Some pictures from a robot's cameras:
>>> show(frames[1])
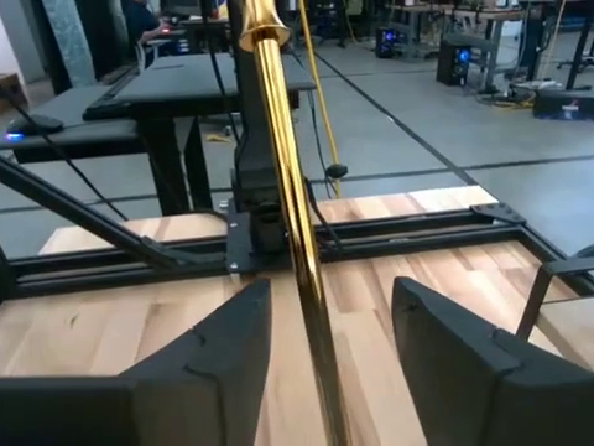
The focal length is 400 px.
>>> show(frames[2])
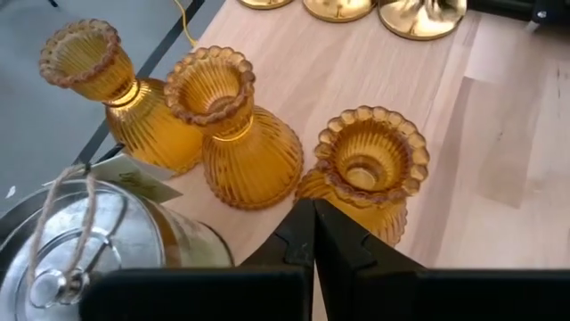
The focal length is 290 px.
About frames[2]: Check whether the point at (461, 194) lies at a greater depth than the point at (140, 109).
yes
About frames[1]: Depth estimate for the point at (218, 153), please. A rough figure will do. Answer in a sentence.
That's 318 centimeters.
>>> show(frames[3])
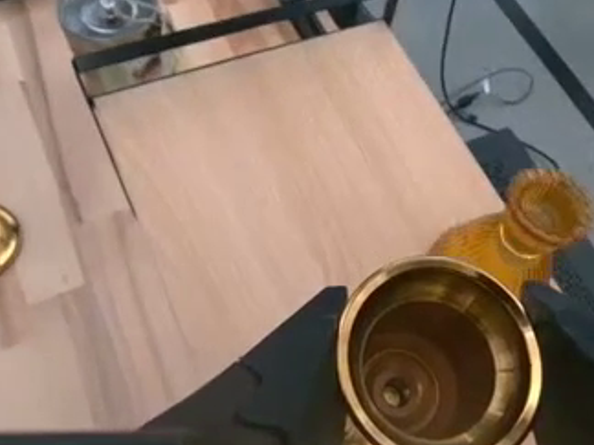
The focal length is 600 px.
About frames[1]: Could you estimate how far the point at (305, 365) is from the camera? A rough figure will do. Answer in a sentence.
It's roughly 42 centimeters from the lens.
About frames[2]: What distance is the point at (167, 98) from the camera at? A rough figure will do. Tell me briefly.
Approximately 12 centimeters.
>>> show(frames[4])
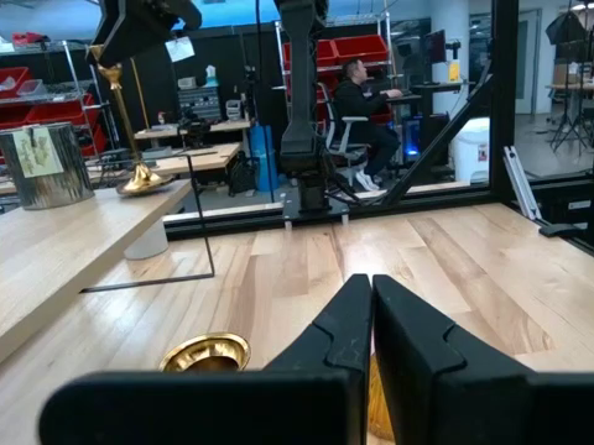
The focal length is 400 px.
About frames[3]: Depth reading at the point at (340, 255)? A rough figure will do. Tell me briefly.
33 centimeters.
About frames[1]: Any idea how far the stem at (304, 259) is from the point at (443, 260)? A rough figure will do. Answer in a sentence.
I get 52 centimeters.
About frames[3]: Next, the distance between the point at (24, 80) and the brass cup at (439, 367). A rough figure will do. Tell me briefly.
Looks like 54 centimeters.
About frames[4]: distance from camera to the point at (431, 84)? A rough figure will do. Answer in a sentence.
The depth is 376 centimeters.
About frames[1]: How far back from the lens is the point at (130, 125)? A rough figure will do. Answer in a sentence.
That's 98 centimeters.
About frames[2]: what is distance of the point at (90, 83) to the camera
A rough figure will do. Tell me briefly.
Around 13 centimeters.
